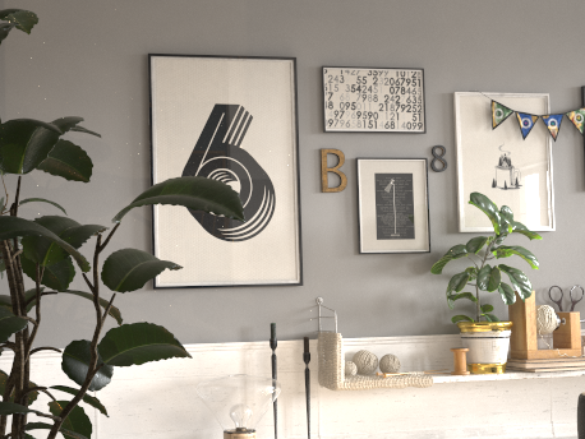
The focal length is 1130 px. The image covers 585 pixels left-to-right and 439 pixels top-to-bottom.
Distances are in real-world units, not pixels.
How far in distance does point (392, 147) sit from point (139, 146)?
141 cm

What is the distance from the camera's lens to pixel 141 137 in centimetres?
589

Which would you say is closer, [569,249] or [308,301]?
[308,301]

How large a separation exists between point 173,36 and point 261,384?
1.90m

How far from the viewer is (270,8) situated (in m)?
6.14

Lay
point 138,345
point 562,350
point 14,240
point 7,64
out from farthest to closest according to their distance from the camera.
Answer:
point 562,350, point 7,64, point 14,240, point 138,345

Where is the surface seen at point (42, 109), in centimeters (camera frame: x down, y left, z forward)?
(-57, 128, 576)

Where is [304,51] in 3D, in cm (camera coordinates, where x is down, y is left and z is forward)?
(-92, -6, 618)

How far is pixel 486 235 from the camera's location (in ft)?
21.0

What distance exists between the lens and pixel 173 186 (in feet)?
6.57

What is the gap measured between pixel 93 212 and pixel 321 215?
4.03 feet

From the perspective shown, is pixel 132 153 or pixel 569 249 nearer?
pixel 132 153

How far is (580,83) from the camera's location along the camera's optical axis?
261 inches

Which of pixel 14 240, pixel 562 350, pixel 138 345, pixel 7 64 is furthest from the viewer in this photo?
pixel 562 350

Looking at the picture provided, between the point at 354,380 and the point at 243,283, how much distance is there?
2.54 ft

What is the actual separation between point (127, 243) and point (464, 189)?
1.91m

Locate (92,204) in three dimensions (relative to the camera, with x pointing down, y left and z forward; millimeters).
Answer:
(-76, 1032, 5795)

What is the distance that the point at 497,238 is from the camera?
237 inches

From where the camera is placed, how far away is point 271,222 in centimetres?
603

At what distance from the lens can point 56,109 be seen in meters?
5.78

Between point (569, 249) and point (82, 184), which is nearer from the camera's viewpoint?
point (82, 184)

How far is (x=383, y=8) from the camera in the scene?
632 cm

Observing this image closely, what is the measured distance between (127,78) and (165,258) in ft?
3.16
